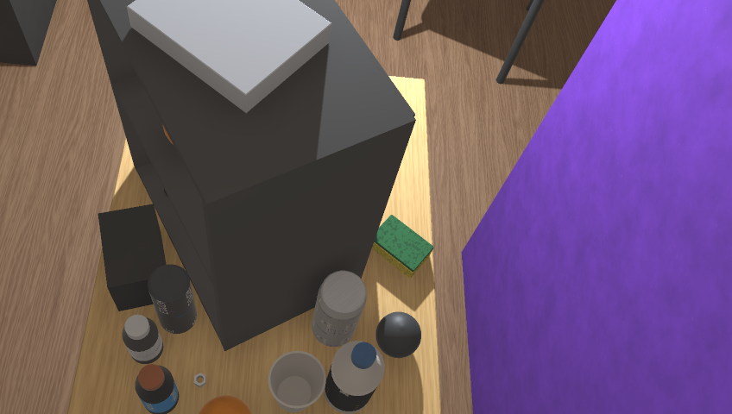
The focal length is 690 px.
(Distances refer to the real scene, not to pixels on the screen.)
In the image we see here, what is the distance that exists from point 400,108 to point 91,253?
1.374 meters

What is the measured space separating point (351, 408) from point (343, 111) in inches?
17.80

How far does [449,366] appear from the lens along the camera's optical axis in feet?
5.919

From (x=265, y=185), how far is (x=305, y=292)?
0.350 metres

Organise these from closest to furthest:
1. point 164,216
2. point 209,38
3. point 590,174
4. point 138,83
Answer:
point 209,38, point 138,83, point 164,216, point 590,174

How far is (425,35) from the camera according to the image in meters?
2.366

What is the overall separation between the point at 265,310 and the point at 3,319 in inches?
42.93

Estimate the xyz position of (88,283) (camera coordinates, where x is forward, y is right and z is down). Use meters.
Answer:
(1.776, -0.718, 0.198)

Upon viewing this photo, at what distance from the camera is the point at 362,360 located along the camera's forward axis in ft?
2.726

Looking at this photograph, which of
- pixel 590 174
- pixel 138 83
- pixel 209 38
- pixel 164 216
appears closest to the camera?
pixel 209 38

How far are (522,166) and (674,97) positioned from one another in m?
0.588

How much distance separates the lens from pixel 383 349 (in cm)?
98.5

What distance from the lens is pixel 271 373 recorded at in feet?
2.980

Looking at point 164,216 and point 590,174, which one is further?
point 590,174

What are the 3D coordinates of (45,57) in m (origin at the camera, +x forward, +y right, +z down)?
(2.098, -0.981, -0.458)

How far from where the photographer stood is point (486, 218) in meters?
1.759

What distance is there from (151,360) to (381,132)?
50.9cm

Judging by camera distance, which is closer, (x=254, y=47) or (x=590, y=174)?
(x=254, y=47)

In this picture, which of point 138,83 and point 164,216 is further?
point 164,216

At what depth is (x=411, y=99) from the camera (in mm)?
1261

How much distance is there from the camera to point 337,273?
91.5 centimetres

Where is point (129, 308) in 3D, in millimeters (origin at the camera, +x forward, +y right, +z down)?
(995, -342, 147)

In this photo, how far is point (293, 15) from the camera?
2.281 feet
